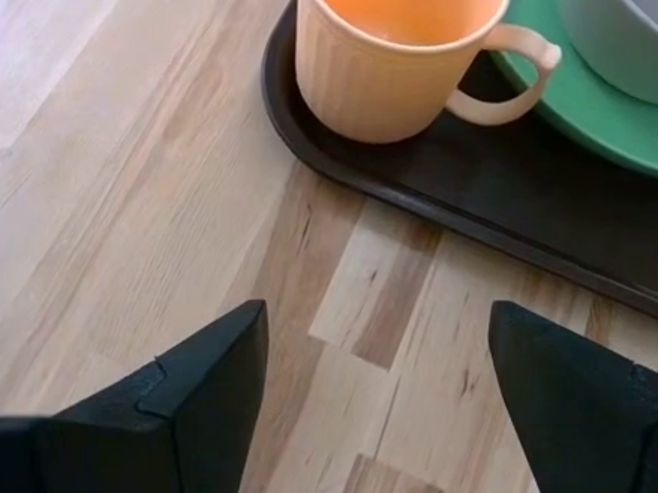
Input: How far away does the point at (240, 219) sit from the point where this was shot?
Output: 25.2 cm.
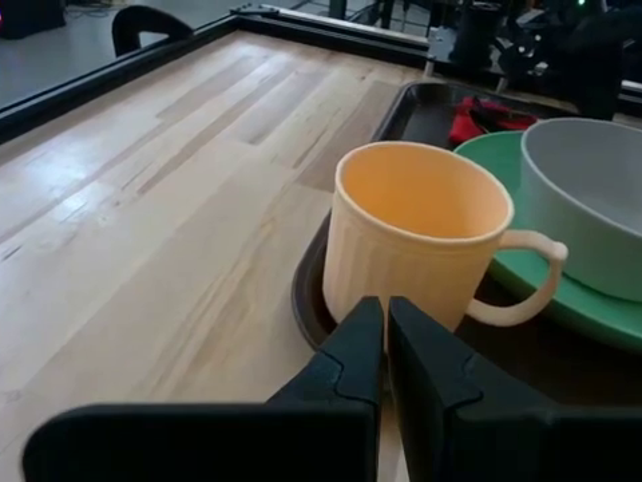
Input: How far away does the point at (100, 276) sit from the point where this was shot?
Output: 27.1 cm.
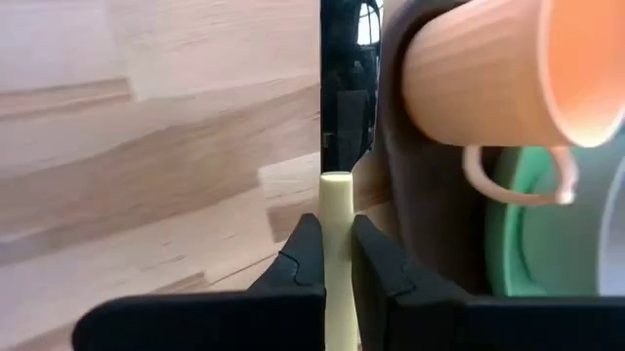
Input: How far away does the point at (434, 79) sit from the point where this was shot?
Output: 17.4 cm.
